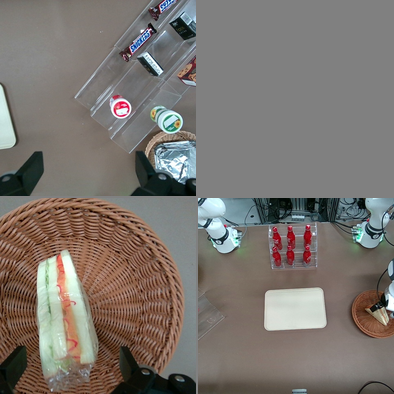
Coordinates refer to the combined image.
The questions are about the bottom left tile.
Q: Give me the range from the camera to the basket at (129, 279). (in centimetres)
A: About 24.5 centimetres.
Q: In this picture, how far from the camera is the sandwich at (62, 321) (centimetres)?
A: About 14.6 centimetres.
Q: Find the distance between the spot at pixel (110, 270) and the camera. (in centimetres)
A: About 24.0 centimetres.
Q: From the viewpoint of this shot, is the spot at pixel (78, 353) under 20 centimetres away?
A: Yep.
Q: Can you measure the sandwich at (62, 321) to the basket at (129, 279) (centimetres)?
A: About 13.6 centimetres.
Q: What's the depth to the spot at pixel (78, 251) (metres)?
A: About 0.234 metres.
